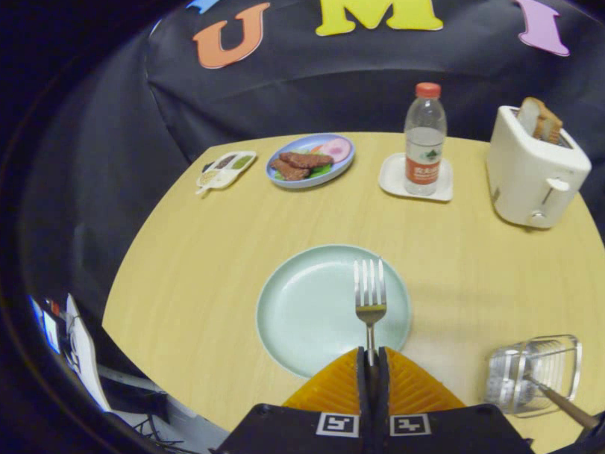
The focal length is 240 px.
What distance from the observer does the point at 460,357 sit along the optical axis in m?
0.20

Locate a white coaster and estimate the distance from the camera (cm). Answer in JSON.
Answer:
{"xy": [392, 178], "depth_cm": 44.2}

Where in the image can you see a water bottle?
(424,140)

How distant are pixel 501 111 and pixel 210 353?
67.9 centimetres

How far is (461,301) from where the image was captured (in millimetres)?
246

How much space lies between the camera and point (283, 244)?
1.355 feet

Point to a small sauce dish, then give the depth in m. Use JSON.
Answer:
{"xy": [225, 169], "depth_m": 0.635}

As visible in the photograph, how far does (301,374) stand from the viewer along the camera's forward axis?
23.7 centimetres

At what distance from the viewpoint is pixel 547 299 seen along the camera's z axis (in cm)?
18.6

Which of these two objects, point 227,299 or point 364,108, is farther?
point 364,108

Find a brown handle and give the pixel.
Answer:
[568,407]

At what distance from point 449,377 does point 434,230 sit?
0.26m

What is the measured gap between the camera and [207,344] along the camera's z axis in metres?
0.32

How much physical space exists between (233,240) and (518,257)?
50.1 centimetres

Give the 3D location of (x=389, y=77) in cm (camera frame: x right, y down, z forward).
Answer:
(18.8, -48.0, 50.5)

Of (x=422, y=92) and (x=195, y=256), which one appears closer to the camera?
(x=422, y=92)

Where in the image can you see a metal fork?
(370, 289)

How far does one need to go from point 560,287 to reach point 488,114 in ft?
1.87

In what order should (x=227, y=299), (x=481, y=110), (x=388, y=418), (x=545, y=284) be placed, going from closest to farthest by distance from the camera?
(x=388, y=418) → (x=545, y=284) → (x=227, y=299) → (x=481, y=110)

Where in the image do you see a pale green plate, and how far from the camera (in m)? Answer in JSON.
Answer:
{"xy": [311, 308], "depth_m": 0.308}

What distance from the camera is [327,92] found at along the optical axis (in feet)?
2.01

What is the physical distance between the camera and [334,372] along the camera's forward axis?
0.10m

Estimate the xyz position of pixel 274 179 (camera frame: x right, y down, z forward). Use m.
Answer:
(-0.064, -0.113, 0.500)
